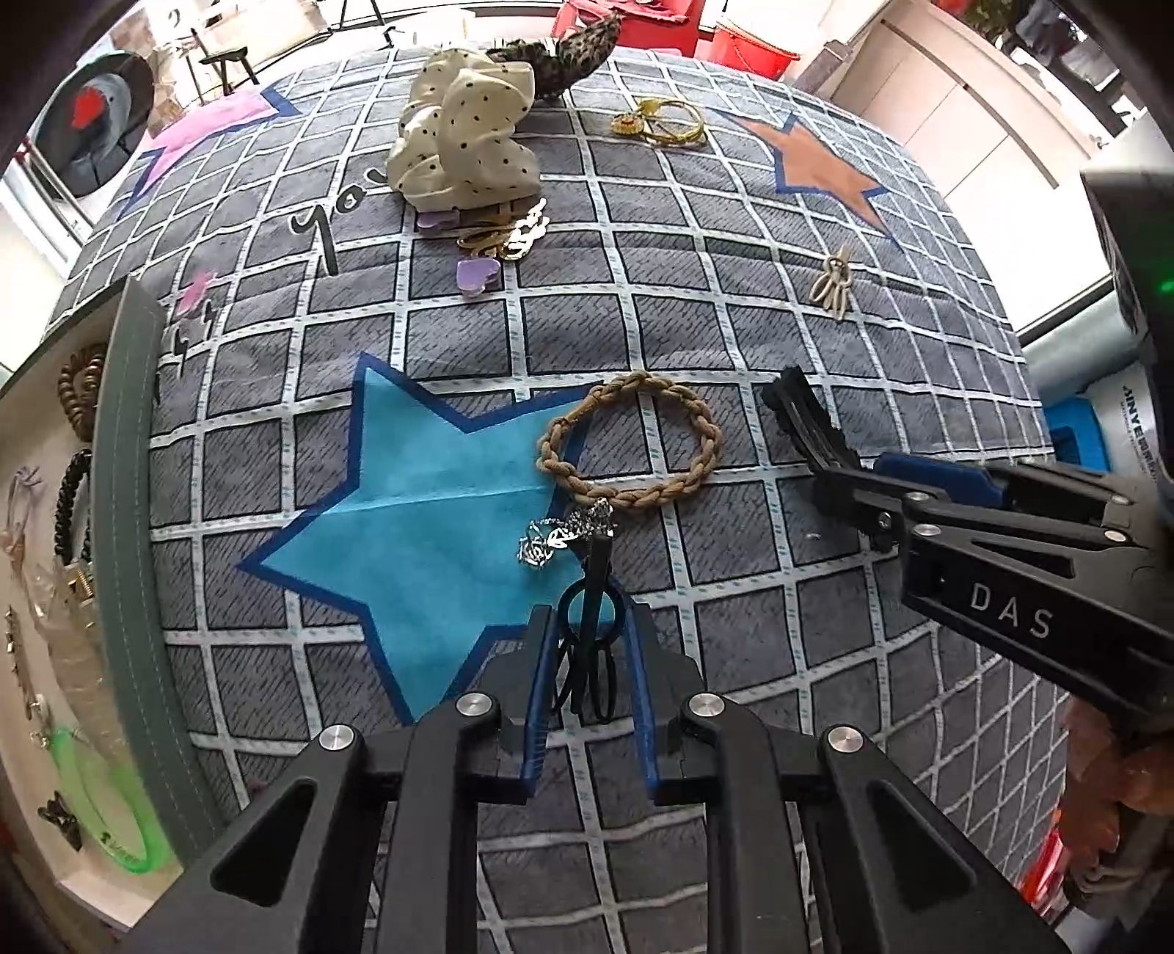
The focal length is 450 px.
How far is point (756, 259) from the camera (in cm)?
18.8
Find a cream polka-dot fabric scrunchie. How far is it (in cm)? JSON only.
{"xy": [454, 153], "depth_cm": 13.4}
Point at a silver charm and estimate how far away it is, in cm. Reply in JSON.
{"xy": [548, 534], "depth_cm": 14.1}
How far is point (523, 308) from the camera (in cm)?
15.8
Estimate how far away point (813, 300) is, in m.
0.188
